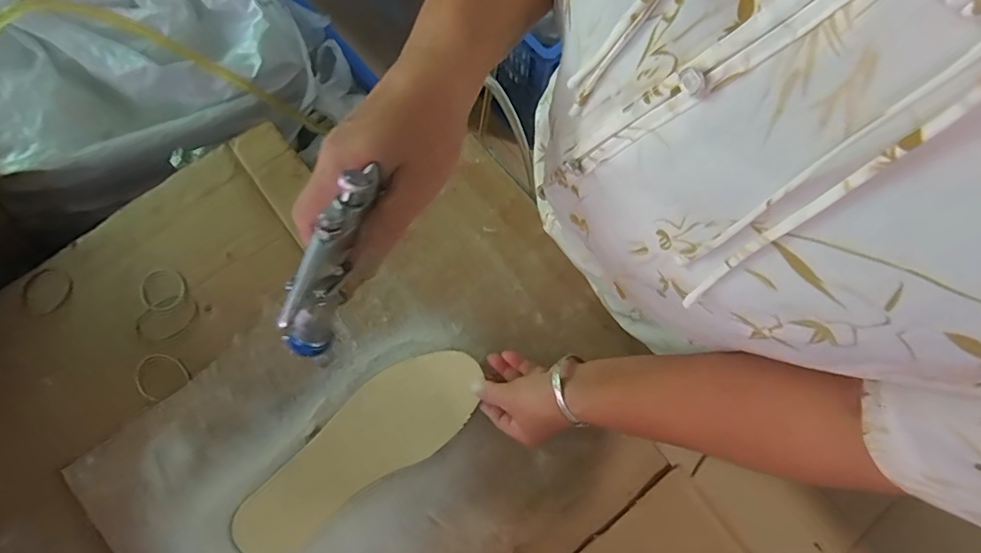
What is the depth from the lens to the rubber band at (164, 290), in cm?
55.8
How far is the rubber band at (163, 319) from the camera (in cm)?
55.3
